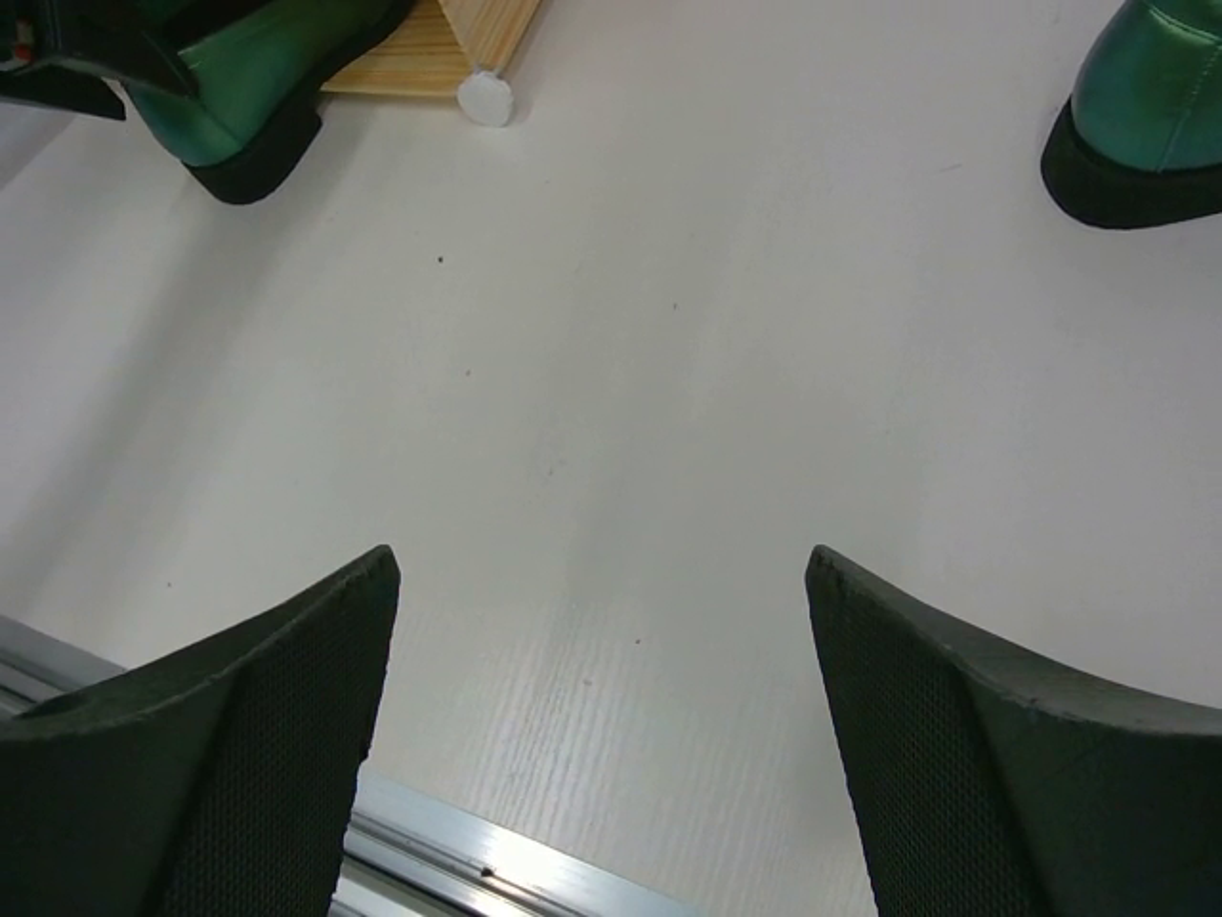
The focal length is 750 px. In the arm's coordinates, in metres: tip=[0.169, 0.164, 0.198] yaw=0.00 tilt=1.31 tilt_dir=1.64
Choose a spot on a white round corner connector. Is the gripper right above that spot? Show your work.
White round corner connector: pixel (485, 96)
Where the gripper would land: (717, 691)
Offset right in the image ~ -0.118 m
Offset up in the image ~ 0.368 m
Image right, in the arm's axes = (cos(yaw), sin(yaw)) = (cos(0.00), sin(0.00)) = (1.000, 0.000)
Image up, in the arm's axes = (-sin(yaw), cos(yaw)) = (0.000, 1.000)
Move = offset right * image right + offset up * image up = -0.118 * (1.000, 0.000) + 0.368 * (0.000, 1.000) = (-0.118, 0.368) m
Target = tip + move = (0.169, 0.164) + (-0.118, 0.368) = (0.051, 0.532) m
Distance to move = sqrt((-0.118)**2 + 0.368**2) = 0.386 m
Lined up (within 0.02 m)? 0.386 >= 0.02, so no
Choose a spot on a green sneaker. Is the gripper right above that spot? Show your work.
Green sneaker: pixel (1135, 144)
Where the gripper would land: (717, 691)
Offset right in the image ~ 0.202 m
Offset up in the image ~ 0.212 m
Image right, in the arm's axes = (cos(yaw), sin(yaw)) = (cos(0.00), sin(0.00)) = (1.000, 0.000)
Image up, in the arm's axes = (-sin(yaw), cos(yaw)) = (0.000, 1.000)
Move = offset right * image right + offset up * image up = 0.202 * (1.000, 0.000) + 0.212 * (0.000, 1.000) = (0.202, 0.212) m
Target = tip + move = (0.169, 0.164) + (0.202, 0.212) = (0.371, 0.376) m
Distance to move = sqrt(0.202**2 + 0.212**2) = 0.293 m
Lined up (within 0.02 m)? 0.293 >= 0.02, so no
